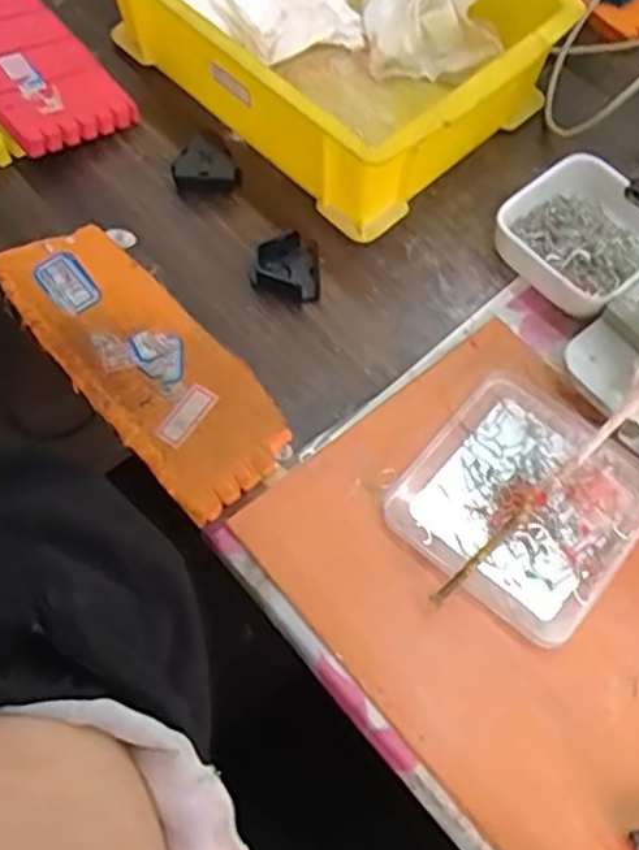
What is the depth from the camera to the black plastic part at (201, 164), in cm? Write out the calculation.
Edges: (170, 172), (240, 172)
Real span parallel to the image plane ≈ 4.1 cm
Apparent span = 240 - 170 = 70 px
Focal length ≈ 790 px
Distance from the camera = focal length · real span / apparent span = 790 · 4.1 / 70 = 46.3 cm
